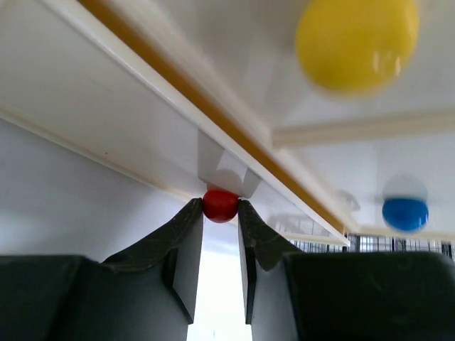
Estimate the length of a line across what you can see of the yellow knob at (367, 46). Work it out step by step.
Physical size: about 1.9 cm
Edges: (296, 46), (415, 46)
Size in the image = 415 - 296 = 119 px
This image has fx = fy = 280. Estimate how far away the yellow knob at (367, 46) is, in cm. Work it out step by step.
Depth = focal length * physical size / size in the image = 280 * 1.9 / 119 = 4.5 cm
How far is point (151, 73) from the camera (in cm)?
6.2
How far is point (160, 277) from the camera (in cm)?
6.6
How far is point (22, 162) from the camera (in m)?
0.108
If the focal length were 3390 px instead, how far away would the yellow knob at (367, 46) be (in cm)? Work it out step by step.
Depth = focal length * physical size / size in the image = 3390 * 1.9 / 119 = 54.1 cm
